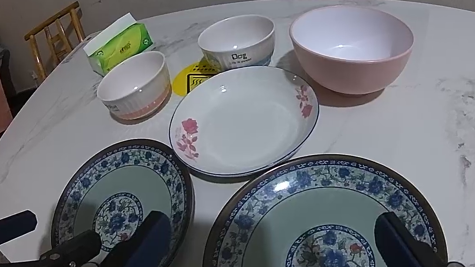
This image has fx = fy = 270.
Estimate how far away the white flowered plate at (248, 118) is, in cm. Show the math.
Physical span: about 17.1 cm
Edge pixels: (171, 145), (315, 97)
Span in the image = sqrt((315 - 171)^2 + (145 - 97)^2) = 152 px
Depth = focal length * physical span / span in the image = 270 * 17.1 / 152 = 30.4 cm
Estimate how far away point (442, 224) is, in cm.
20.5
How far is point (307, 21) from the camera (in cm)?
33.0
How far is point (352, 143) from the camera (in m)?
0.28
